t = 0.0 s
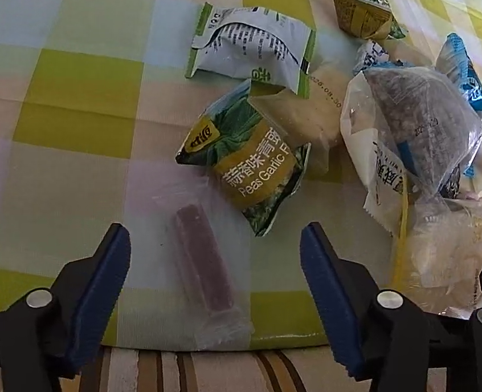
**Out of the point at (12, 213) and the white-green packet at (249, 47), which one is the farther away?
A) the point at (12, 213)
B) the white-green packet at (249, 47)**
B

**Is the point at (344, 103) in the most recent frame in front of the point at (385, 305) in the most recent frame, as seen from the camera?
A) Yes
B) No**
B

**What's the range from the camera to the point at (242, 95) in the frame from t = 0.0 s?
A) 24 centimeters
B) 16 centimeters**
B

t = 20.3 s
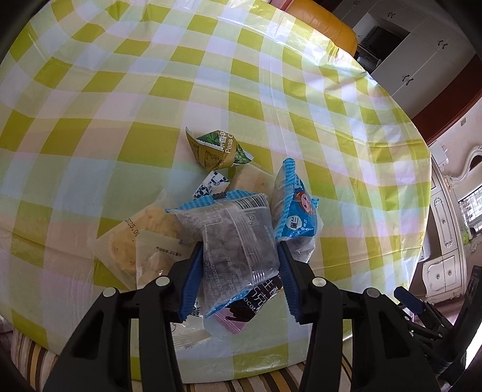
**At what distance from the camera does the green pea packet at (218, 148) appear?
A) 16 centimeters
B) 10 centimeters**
A

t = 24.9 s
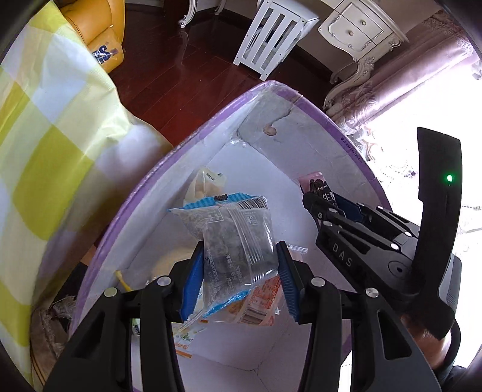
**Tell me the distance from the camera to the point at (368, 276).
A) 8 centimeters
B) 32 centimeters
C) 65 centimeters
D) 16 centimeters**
A

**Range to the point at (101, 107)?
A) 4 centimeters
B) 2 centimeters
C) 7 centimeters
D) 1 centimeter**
C

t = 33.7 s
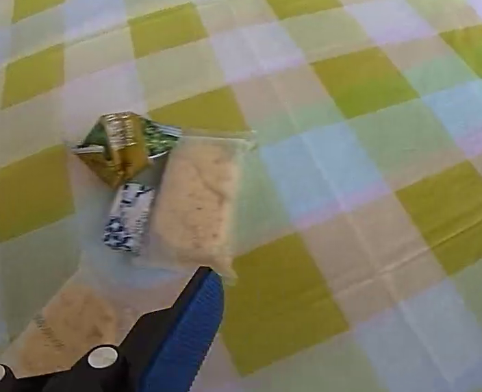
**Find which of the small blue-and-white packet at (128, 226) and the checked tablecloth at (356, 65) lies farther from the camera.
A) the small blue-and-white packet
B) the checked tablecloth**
B

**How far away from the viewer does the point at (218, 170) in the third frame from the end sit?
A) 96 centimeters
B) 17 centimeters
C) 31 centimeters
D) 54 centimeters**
B

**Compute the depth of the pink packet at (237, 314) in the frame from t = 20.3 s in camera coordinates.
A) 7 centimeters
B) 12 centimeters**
B

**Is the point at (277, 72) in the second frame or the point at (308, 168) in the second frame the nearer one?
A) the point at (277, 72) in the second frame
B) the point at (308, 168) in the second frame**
B

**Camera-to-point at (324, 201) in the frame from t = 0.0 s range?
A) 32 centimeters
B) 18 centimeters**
B

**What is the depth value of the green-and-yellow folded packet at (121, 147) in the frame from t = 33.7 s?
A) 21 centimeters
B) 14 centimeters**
A

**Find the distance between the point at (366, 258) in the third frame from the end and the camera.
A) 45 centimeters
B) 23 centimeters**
B

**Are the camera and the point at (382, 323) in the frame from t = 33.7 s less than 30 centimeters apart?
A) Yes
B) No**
A

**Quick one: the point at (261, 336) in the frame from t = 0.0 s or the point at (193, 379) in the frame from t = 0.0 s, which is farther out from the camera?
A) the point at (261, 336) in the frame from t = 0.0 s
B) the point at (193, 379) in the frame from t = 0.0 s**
A

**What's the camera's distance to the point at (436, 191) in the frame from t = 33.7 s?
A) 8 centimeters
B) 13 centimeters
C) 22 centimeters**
C

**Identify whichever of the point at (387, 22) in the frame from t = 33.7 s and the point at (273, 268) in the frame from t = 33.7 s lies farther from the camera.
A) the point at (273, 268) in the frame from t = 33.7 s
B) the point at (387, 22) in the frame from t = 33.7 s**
B

